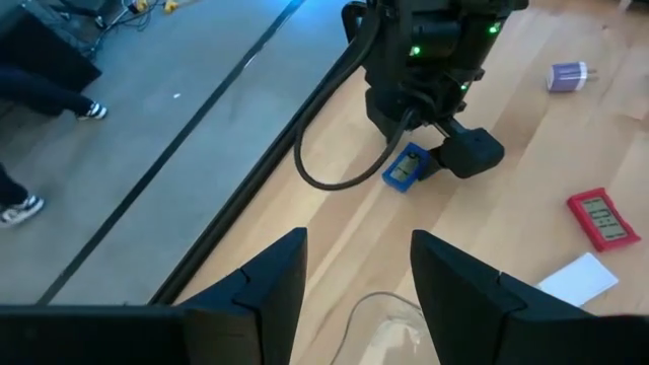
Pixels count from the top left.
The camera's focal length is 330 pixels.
Prompt: Where is the lavender charger block left-right relative to the gripper fingers, and how far? No need to be exact. Don't use digits.
Response: Right twenty-nine centimetres.

Prompt: How far forward, along the gripper's axis, is the lavender charger block from the tips of the jaws? No need to be exact. Don't use digits.
Response: Thirty-four centimetres.

Prompt: wrist view, how much up or down to line the jaws with the lavender charger block? No need to be exact. Don't use digits.
Response: Up five centimetres.

